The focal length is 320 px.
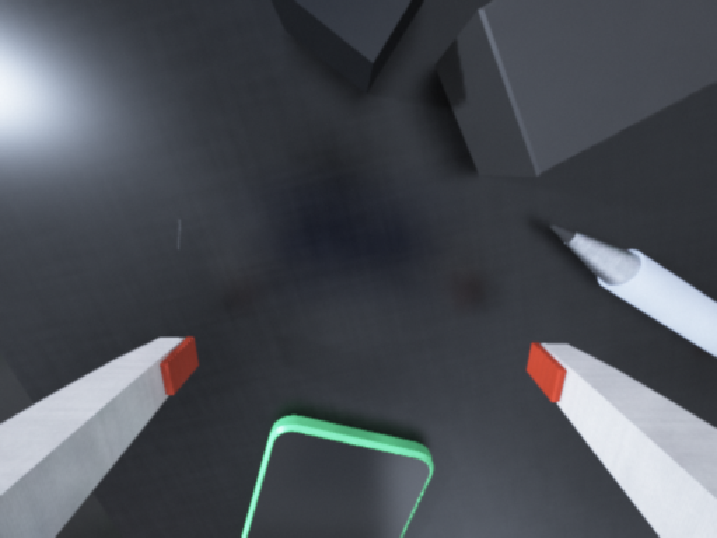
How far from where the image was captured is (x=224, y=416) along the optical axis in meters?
0.139

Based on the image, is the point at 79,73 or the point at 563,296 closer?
the point at 79,73

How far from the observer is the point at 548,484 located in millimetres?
154

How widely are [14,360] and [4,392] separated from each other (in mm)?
1435

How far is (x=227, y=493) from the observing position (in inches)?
5.97

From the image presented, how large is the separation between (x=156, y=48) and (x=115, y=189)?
47 mm

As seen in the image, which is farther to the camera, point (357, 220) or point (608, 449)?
point (357, 220)

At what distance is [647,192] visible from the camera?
0.114 metres

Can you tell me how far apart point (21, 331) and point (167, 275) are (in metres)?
0.064

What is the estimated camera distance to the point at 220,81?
0.332 ft

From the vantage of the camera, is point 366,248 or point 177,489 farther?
point 177,489

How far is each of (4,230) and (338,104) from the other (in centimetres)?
12.6

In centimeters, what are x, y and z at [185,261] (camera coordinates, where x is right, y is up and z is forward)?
(-6.4, 0.3, 11.8)

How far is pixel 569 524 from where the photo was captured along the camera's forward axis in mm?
163

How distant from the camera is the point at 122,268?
11.8 cm

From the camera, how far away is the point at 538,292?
12.5cm

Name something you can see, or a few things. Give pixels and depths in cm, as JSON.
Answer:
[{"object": "block", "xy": [572, 74], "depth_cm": 6.9}, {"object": "marker", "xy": [647, 287], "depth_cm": 10.8}]

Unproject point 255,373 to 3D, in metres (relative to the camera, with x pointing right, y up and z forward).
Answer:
(-0.043, -0.043, 0.133)
